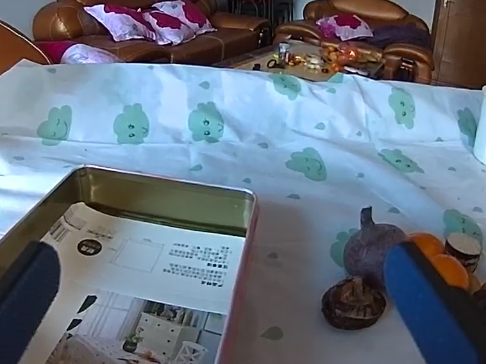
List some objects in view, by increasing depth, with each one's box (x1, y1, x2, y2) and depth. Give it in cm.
1. orange fruit: [430, 254, 469, 290]; 21.6 cm
2. purple beet: [343, 207, 406, 290]; 24.1 cm
3. orange fruit: [407, 233, 445, 260]; 25.2 cm
4. pink and white pillow: [84, 4, 157, 42]; 244.0 cm
5. pink and white pillow: [143, 8, 198, 46]; 279.7 cm
6. pink and white pillow: [316, 13, 373, 41]; 345.9 cm

